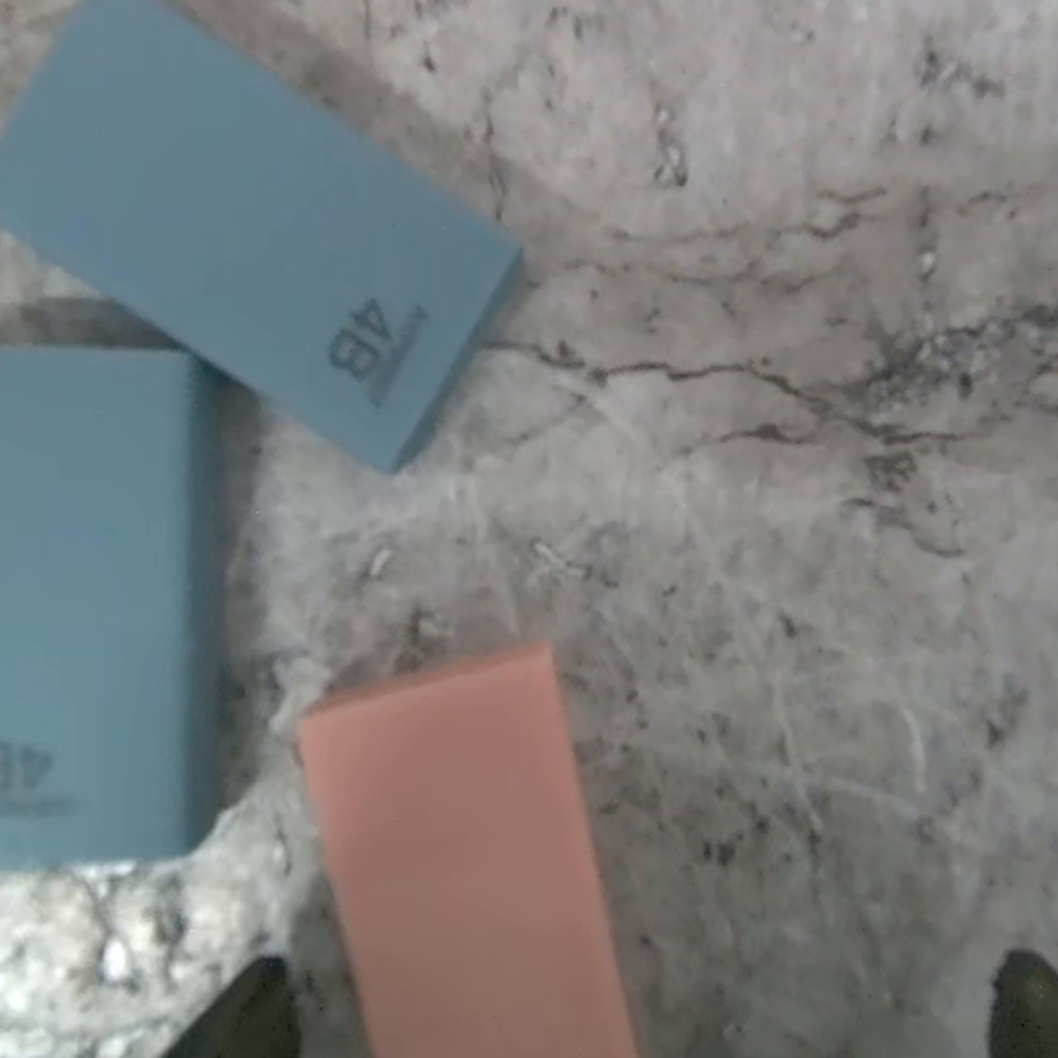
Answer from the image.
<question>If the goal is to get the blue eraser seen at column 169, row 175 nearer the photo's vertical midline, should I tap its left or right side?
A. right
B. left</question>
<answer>B.</answer>
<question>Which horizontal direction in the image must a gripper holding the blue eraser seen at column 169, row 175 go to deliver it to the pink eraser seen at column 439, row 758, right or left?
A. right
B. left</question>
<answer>A.</answer>
